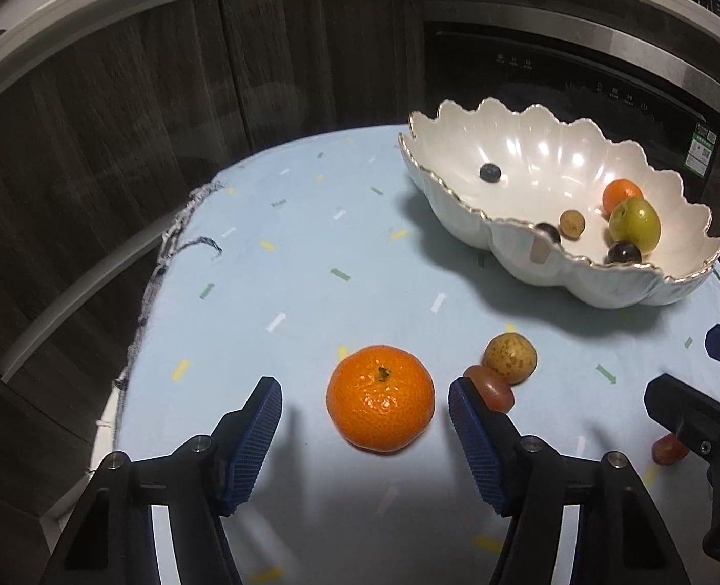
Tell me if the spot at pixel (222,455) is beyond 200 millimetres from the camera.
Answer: No.
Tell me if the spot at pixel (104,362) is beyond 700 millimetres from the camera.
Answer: No.
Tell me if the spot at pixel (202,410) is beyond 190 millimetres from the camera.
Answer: No.
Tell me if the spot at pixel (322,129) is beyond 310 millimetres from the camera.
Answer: Yes.
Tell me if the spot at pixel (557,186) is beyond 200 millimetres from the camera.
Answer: Yes.
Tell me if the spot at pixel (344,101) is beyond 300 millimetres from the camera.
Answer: Yes.
